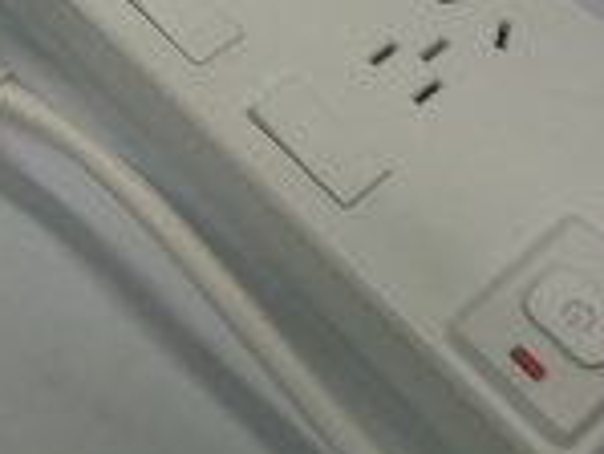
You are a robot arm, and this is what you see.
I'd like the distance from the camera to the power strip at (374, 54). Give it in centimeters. roughly 19.8 centimeters
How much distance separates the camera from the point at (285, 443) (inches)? roughly 7.3 inches
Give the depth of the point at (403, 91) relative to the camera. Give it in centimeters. roughly 19.5 centimeters
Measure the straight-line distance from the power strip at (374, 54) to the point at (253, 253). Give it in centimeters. roughly 5.0 centimeters
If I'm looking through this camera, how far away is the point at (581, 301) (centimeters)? roughly 17.8 centimeters
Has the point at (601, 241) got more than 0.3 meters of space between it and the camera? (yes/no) no
